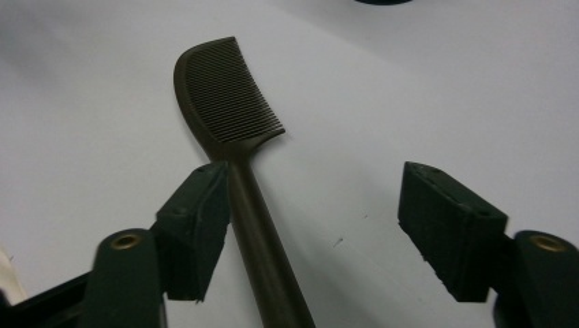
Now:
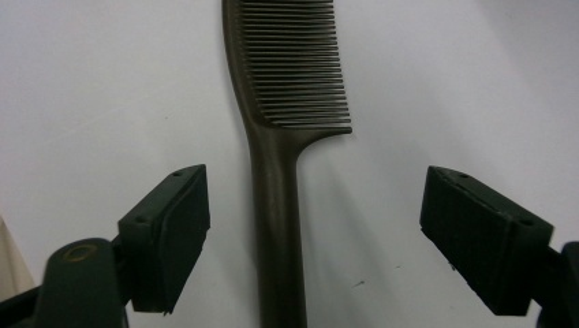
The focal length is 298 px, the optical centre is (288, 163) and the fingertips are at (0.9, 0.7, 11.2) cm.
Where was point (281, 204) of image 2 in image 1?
[244, 196]
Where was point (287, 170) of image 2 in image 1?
[243, 169]
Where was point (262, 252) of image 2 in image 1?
[240, 237]
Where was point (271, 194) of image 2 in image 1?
[233, 191]
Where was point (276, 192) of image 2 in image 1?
[237, 188]
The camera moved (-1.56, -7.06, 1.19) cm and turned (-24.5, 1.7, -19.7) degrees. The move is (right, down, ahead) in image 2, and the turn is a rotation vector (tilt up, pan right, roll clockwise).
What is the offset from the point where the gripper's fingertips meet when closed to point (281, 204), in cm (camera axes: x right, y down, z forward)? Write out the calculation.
Same point in image 1: (244, 196)
Lens distortion: small
With the camera's turn undone = (244, 196) rotated by (24.5, -1.7, 19.7) degrees = (246, 48)
Disparity in y = 48 - 204 = -156 px
Pixels from centre = 48 - 163 = -115 px
Depth = (focal length × move down - pixels from centre × move ahead) / disparity = (298 × (-7.06) - (-115) × 1.19) / (-156) = (-2103.88 - (-136.85)) / (-156) = -1967.03 / (-156) = 12.6 cm
Right of the camera = (x - centre x) × depth / focal length = (281 - 288) × 12.6 / 298 = -0.3 cm
Down from the camera = (y - centre y) × depth / focal length = (204 - 163) × 12.6 / 298 = 1.7 cm
Offset = (right, down, depth) - fingertips = (-0.3, 1.7, 12.6) - (0.9, 0.7, 11.2) = (-1.2, 1.0, 1.4) cm
If I closed now, would that point be between the fingertips? maybe
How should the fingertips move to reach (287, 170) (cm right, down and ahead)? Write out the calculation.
Same point in image 1: (243, 169)
Lens distortion: small
With the camera's turn undone = (243, 169) rotated by (24.5, -1.7, 19.7) degrees = (253, 17)
Disparity in y = 17 - 170 = -153 px
Pixels from centre = 17 - 163 = -146 px
Depth = (focal length × move down - pixels from centre × move ahead) / disparity = (298 × (-7.06) - (-146) × 1.19) / (-153) = (-2103.88 - (-173.74)) / (-153) = -1930.14 / (-153) = 12.6 cm
Right of the camera = (x - centre x) × depth / focal length = (287 - 288) × 12.6 / 298 = 0.0 cm
Down from the camera = (y - centre y) × depth / focal length = (170 - 163) × 12.6 / 298 = 0.3 cm
Offset = (right, down, depth) - fingertips = (0.0, 0.3, 12.6) - (0.9, 0.7, 11.2) = (-0.9, -0.4, 1.4) cm
If I closed now, would that point be between the fingertips? maybe
